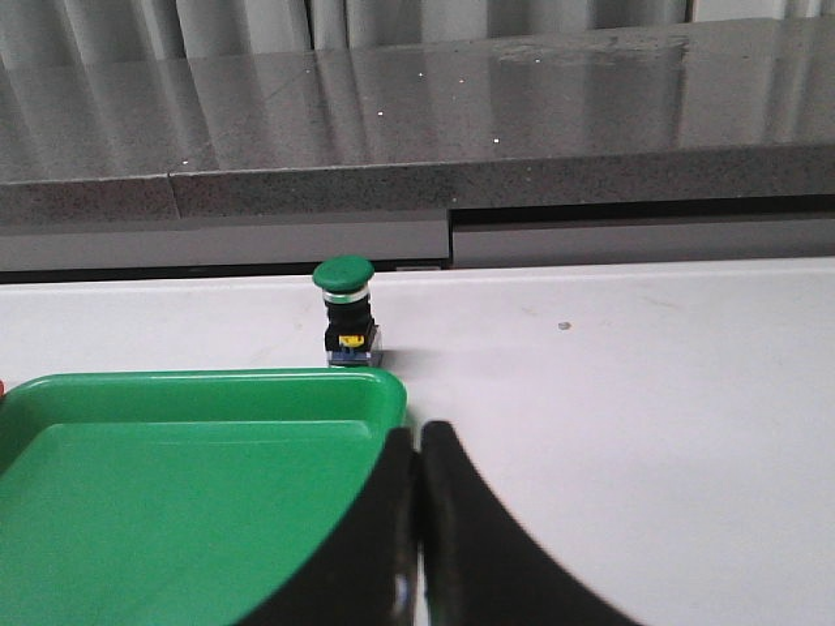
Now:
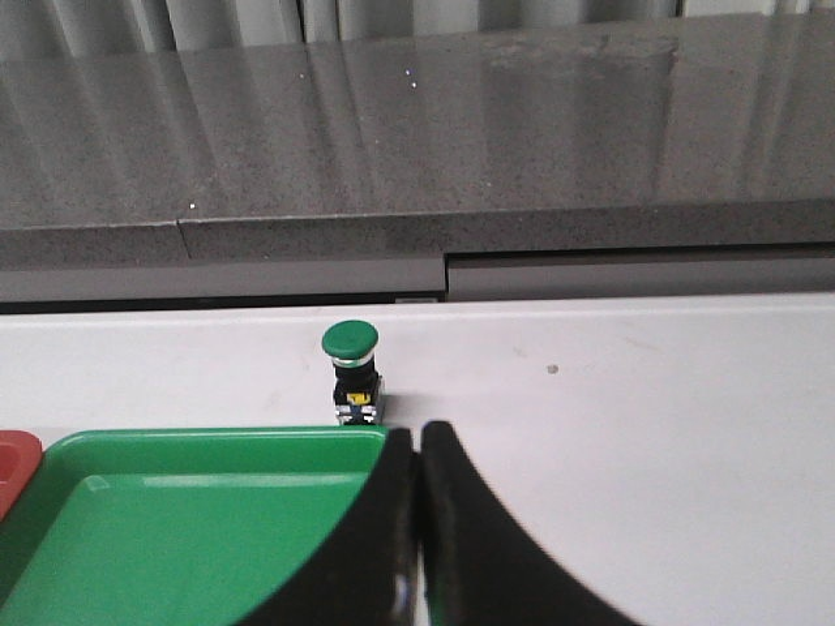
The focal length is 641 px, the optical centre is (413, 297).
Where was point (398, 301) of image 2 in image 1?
[399, 269]
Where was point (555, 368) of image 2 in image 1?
[567, 325]
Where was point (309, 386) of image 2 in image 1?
[301, 342]
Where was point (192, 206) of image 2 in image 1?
[185, 162]
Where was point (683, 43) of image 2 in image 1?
[693, 39]
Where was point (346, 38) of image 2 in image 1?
[354, 45]
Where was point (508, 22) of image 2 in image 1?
[516, 31]
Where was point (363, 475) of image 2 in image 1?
[354, 423]
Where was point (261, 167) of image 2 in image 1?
[259, 134]
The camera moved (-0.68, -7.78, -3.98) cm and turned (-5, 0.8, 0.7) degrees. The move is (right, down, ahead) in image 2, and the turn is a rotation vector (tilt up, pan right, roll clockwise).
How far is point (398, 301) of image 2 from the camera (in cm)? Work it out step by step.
Match in image 1: (399, 269)
Lens distortion: small
With the camera's turn undone = (399, 269) rotated by (5, -0.8, -0.7) degrees = (389, 213)
Disparity in y = 213 - 301 = -88 px
Pixels from centre = 213 - 297 = -84 px
Depth = (focal length * move down - pixels from centre * move ahead) / disparity = (641 * (-7.78) - (-84) * (-3.98)) / (-88) = (-4986.98 - 334.32) / (-88) = -5321.3 / (-88) = 60.5 cm
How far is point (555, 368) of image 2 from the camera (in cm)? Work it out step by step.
Match in image 1: (567, 325)
Lens distortion: small
With the camera's turn undone = (567, 325) rotated by (5, -0.8, -0.7) degrees = (558, 267)
Disparity in y = 267 - 368 = -101 px
Pixels from centre = 267 - 297 = -30 px
Depth = (focal length * move down - pixels from centre * move ahead) / disparity = (641 * (-7.78) - (-30) * (-3.98)) / (-101) = (-4986.98 - 119.4) / (-101) = -5106.38 / (-101) = 50.6 cm
